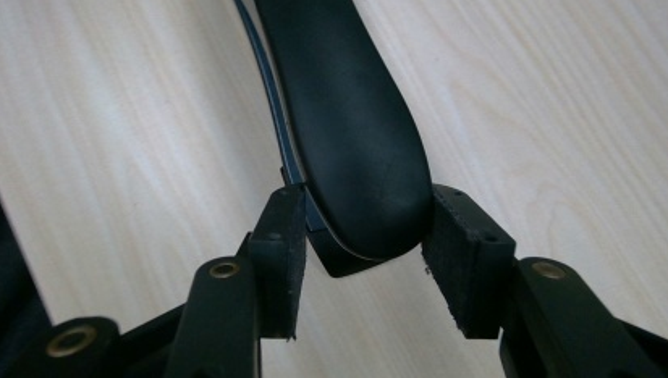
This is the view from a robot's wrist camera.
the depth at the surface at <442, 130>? 7.6 inches
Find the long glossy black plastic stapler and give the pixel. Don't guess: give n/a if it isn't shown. <350, 118>
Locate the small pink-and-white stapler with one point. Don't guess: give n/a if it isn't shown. n/a
